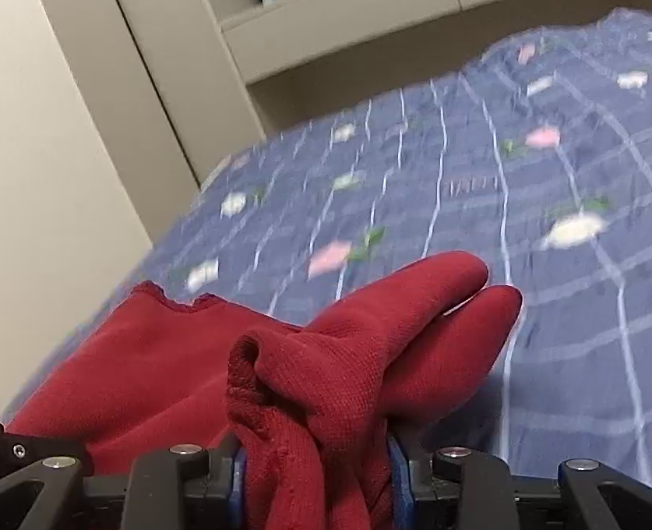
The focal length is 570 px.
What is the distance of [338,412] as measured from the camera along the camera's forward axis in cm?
11.8

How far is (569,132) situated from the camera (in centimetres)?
59.1

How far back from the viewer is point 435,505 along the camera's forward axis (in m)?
0.095

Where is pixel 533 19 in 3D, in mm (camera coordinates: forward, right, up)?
(1530, 607, 722)

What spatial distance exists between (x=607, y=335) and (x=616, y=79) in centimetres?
54.9

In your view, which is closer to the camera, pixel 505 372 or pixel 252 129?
pixel 505 372

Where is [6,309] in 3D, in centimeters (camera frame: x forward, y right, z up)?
(128.9, -79.1, -10.6)

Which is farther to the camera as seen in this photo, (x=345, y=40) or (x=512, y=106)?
(x=345, y=40)

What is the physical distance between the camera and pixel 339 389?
121 mm

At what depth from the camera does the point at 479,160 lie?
2.033ft

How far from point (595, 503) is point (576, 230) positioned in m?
0.357

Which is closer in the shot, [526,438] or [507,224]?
[526,438]

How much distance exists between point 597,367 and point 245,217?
548mm

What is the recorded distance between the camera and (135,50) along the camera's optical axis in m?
1.665

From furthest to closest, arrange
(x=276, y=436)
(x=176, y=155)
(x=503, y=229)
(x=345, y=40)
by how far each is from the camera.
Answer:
(x=176, y=155)
(x=345, y=40)
(x=503, y=229)
(x=276, y=436)

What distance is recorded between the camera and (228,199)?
0.850 metres

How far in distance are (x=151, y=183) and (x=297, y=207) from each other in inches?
50.85

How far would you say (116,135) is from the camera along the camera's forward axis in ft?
5.908

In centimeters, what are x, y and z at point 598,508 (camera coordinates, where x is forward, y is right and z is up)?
(7.3, 4.0, -3.5)

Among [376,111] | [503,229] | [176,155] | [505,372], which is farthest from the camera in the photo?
[176,155]

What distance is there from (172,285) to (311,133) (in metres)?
0.572

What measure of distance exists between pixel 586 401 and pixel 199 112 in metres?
1.651

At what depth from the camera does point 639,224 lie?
0.359 meters
